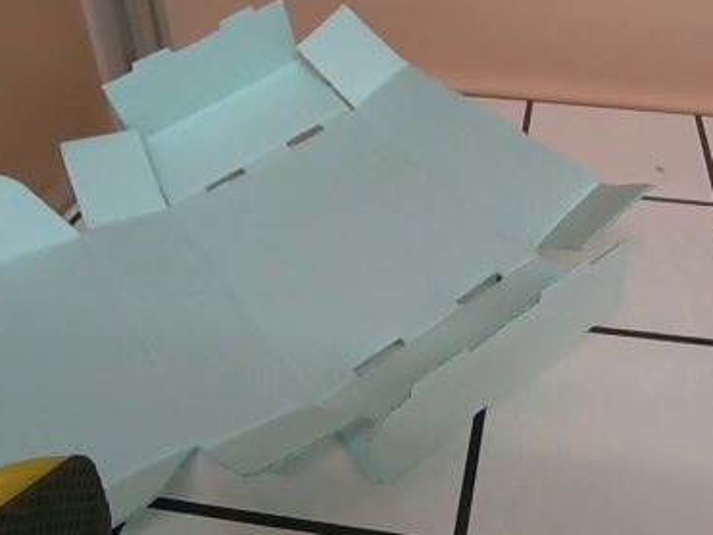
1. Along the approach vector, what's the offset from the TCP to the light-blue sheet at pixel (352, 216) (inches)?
8.8 inches
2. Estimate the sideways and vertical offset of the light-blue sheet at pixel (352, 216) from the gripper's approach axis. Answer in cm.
5.0 centimeters left, 7.3 centimeters down
